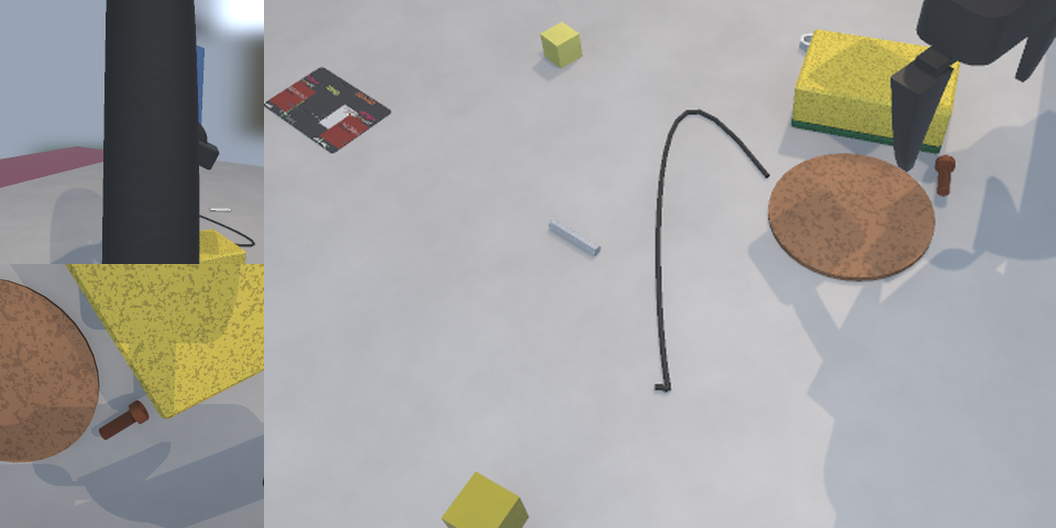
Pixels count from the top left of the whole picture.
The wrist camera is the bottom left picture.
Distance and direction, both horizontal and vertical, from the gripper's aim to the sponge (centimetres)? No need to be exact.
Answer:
2 to the right, then 6 up
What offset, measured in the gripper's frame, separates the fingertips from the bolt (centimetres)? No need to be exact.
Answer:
0 to the left, then 0 up, then 4 forward
